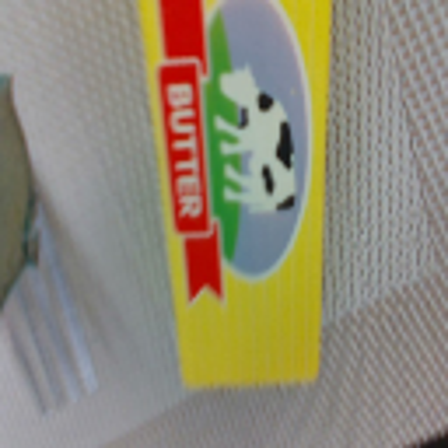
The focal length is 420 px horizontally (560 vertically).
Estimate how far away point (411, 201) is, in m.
0.097
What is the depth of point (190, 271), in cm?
8.4
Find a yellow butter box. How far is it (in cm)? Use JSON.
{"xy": [239, 89], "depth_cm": 7.4}
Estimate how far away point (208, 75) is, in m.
0.073
